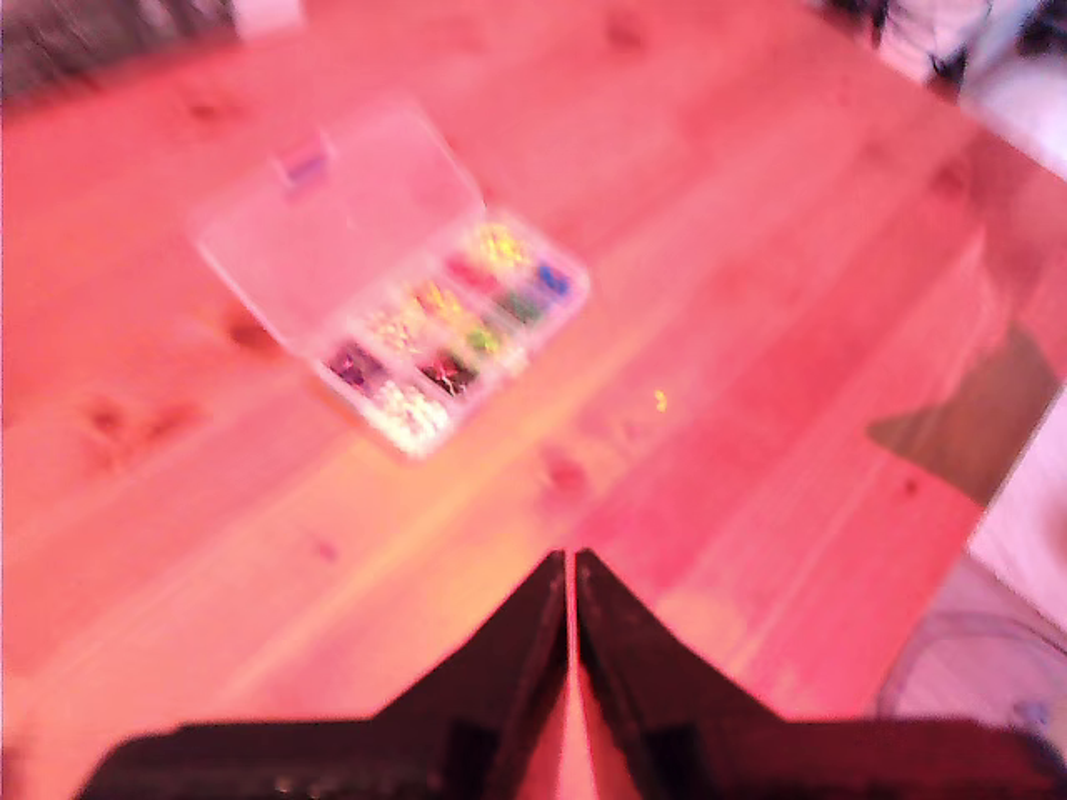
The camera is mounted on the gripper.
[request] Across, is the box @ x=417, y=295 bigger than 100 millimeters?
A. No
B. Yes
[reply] B.
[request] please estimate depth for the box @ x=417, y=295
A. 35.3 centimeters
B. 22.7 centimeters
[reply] A.
